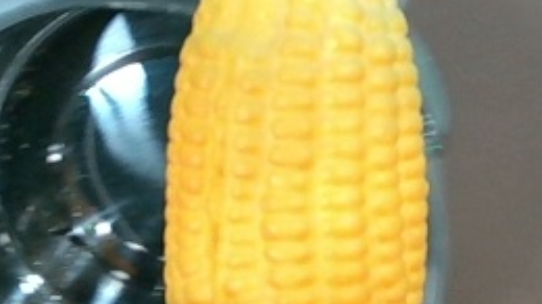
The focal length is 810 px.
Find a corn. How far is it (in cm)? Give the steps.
Position in the image: (294, 136)
Edge pixels: (167, 175), (424, 175)
Span in the image = 424 - 167 = 257 px
True span ≈ 4.2 cm
Distance from the camera = focal length · true span / span in the image = 810 · 4.2 / 257 = 13.2 cm
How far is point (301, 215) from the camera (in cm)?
12.1
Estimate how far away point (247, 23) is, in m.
0.126
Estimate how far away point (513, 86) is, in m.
0.418
